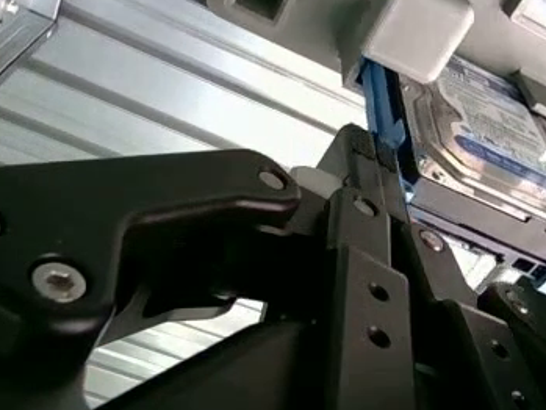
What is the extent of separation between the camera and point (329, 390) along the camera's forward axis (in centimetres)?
7.2

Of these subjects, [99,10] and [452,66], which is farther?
[99,10]

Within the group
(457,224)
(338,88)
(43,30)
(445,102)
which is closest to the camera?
(457,224)

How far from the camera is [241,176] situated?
11.1 centimetres

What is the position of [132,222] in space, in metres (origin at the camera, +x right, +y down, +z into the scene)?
(-0.019, 0.003, 0.088)

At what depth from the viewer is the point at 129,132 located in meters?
0.39

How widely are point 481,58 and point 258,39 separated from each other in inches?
4.88

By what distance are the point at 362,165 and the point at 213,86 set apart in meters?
0.23

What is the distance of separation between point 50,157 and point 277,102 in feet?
0.49

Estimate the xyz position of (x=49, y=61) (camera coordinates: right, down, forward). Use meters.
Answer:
(-0.128, -0.082, 0.365)

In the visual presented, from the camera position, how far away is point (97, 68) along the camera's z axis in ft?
1.20

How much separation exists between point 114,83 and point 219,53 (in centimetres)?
6.6

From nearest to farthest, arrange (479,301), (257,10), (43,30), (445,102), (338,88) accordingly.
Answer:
(479,301) → (445,102) → (257,10) → (43,30) → (338,88)

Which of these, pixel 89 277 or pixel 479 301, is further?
pixel 479 301

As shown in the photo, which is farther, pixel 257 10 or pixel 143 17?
pixel 143 17

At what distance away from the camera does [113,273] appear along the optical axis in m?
0.08

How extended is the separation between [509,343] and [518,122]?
0.22 meters

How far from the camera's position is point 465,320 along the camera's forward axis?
0.320 feet

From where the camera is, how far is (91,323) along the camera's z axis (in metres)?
0.07

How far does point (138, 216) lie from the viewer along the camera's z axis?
0.09 metres

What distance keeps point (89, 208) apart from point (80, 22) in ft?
0.97

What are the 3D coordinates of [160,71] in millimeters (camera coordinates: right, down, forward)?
(-64, -77, 364)

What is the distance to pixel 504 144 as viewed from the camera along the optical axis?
256 millimetres
